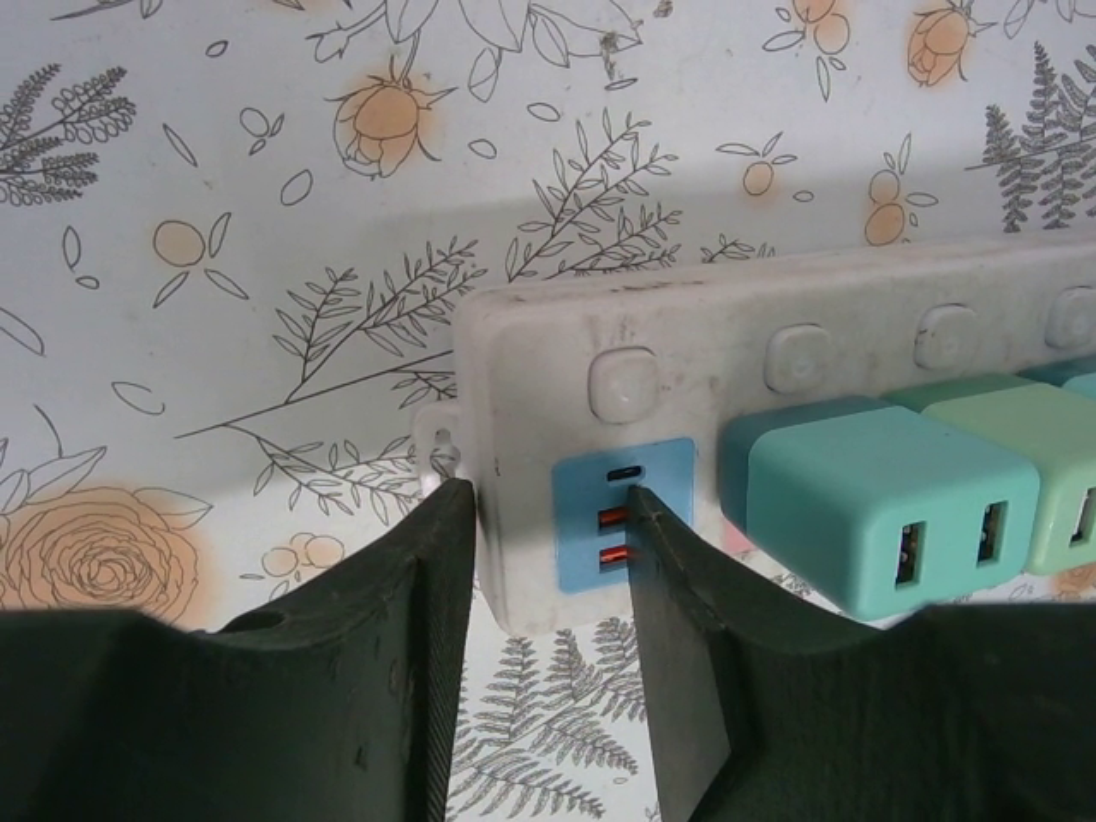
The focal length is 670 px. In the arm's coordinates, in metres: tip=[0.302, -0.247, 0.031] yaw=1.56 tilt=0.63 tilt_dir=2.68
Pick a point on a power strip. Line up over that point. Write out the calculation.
Power strip: pixel (576, 369)
Going straight down, the gripper lands at: (547, 496)
Error right in the image: about 0.004 m
Error up in the image: about 0.031 m
Image right, in the arm's axes = (cos(yaw), sin(yaw)) = (cos(1.56), sin(1.56)) = (0.011, 1.000)
Image up, in the arm's axes = (-sin(yaw), cos(yaw)) = (-1.000, 0.011)
Move = error right * image right + error up * image up = 0.004 * (0.011, 1.000) + 0.031 * (-1.000, 0.011) = (-0.031, 0.004) m
Goal = tip + move = (0.302, -0.247) + (-0.031, 0.004) = (0.271, -0.243) m
Length of the move = sqrt((-0.031)^2 + 0.004^2) = 0.031 m
Lined up before the move (within 0.02 m)? 0.031 >= 0.02, so no
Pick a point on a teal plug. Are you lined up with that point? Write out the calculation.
Teal plug: pixel (899, 512)
Going straight down, the gripper lands at: (547, 496)
Error right in the image: about 0.045 m
Error up in the image: about 0.013 m, ignoring height (the point only appears below the landing spot because of the viewpoint)
Image right, in the arm's axes = (cos(yaw), sin(yaw)) = (cos(1.56), sin(1.56)) = (0.011, 1.000)
Image up, in the arm's axes = (-sin(yaw), cos(yaw)) = (-1.000, 0.011)
Move = error right * image right + error up * image up = 0.045 * (0.011, 1.000) + 0.013 * (-1.000, 0.011) = (-0.013, 0.045) m
Goal = tip + move = (0.302, -0.247) + (-0.013, 0.045) = (0.289, -0.202) m
Length of the move = sqrt((-0.013)^2 + 0.045^2) = 0.047 m
Lined up (within 0.02 m)? 0.047 >= 0.02, so no
